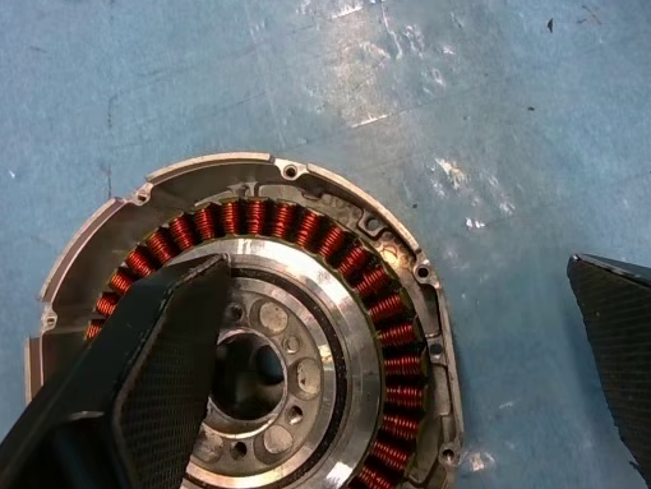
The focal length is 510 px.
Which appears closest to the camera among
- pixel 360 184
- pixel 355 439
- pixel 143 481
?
pixel 143 481

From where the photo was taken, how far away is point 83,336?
0.394 feet

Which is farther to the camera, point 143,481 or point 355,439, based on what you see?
point 355,439

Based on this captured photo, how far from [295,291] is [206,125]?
65 mm

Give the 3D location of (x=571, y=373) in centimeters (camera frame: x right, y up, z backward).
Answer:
(5.8, -3.0, -11.6)

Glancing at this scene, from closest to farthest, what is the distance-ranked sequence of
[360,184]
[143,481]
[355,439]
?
[143,481] → [355,439] → [360,184]

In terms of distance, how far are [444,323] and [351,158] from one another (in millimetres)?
53

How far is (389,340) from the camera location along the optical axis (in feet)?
0.338

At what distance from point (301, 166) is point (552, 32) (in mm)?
79

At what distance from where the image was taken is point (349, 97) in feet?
0.451

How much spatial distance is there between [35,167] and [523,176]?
0.455 feet

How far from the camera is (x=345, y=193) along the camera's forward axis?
0.107m

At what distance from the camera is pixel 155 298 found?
75 mm

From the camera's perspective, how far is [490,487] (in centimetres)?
11.8

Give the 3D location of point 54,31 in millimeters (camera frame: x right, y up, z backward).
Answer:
(-84, 67, -159)

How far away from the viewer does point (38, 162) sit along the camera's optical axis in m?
0.153

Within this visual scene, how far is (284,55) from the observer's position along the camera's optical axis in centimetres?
14.4

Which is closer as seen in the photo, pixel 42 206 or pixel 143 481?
pixel 143 481

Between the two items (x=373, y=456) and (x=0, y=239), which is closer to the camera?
(x=373, y=456)

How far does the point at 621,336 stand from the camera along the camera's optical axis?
82 millimetres

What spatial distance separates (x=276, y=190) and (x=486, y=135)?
0.184 ft

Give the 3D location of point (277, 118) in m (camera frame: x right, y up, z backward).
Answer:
(-0.013, 0.035, -0.142)

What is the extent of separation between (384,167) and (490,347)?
52 millimetres
